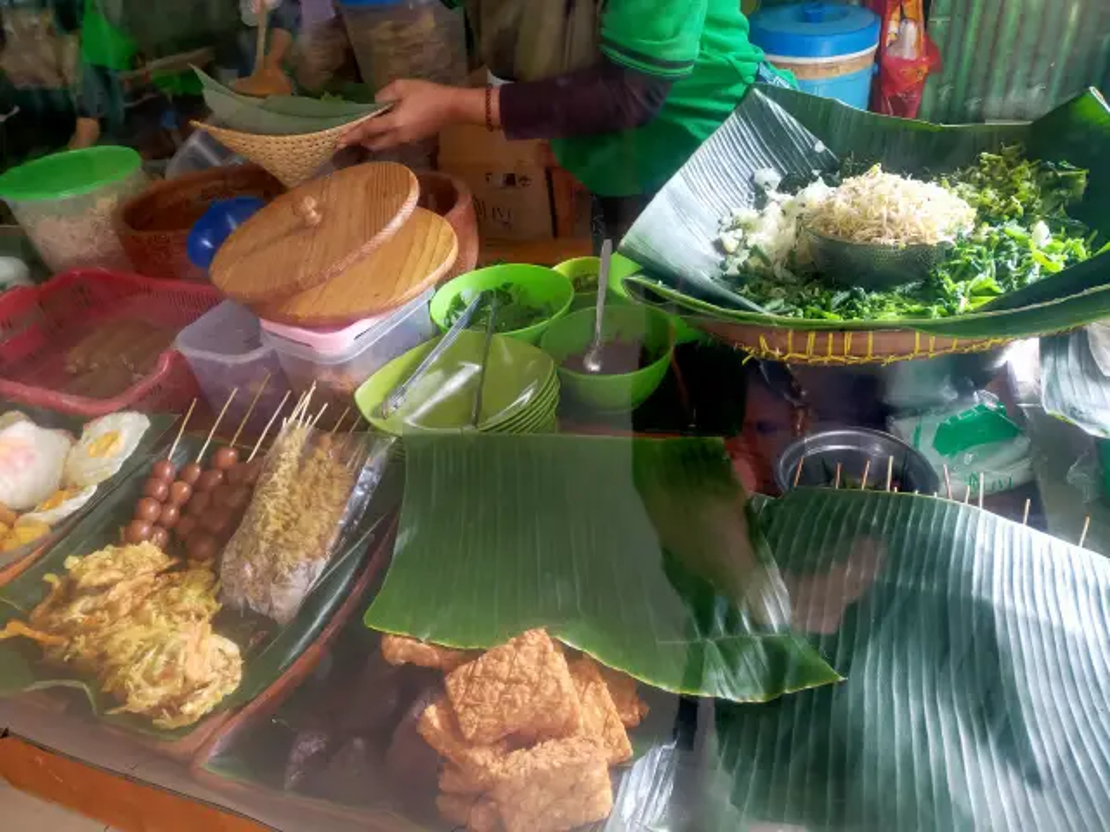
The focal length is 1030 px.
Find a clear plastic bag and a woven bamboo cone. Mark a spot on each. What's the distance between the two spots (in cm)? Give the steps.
Clear plastic bag: pixel (299, 517), depth ≈ 111.7 cm
Woven bamboo cone: pixel (283, 149), depth ≈ 122.5 cm
Difference across the image ≈ 42.8 cm
Depth difference = 122.5 − 111.7 = 10.8 cm
Straight-line distance = √(difference across the image² + depth difference²) = √(42.8² + 10.8²) = 44.1 cm
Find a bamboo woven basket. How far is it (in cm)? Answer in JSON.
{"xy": [843, 345], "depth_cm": 106.2}
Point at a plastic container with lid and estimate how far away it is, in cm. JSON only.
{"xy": [349, 349], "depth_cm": 120.7}
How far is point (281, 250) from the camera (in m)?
1.20
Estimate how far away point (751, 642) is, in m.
0.93
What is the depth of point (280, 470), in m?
1.17
